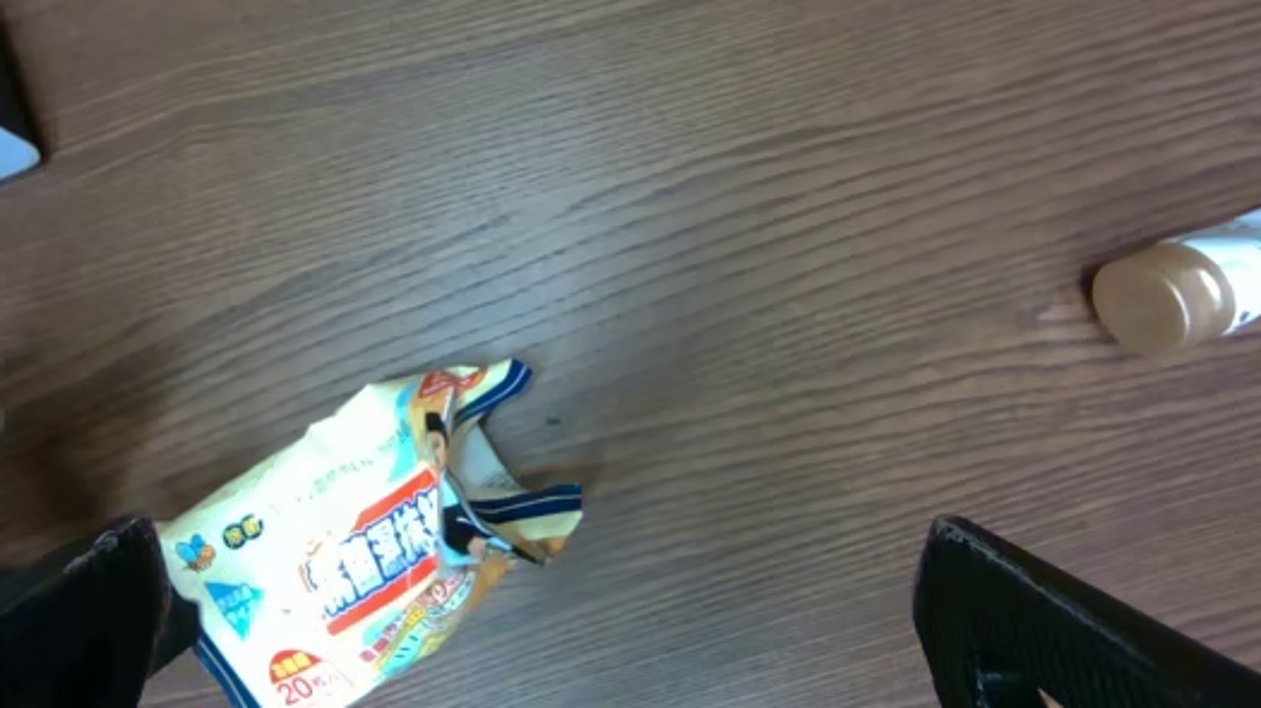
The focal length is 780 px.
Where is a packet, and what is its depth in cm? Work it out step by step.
Position in the image: (337, 555)
Endpoints: (199, 656), (495, 454)
Size in the image = √((495 − 199)² + (656 − 454)²) = 358 px
Physical size ≈ 16.7 cm
Distance from the camera = focal length × physical size ÷ size in the image = 780 × 16.7 ÷ 358 = 36.4 cm
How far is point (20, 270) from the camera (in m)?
0.411
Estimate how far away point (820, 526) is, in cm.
38.5
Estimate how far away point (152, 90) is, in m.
0.416
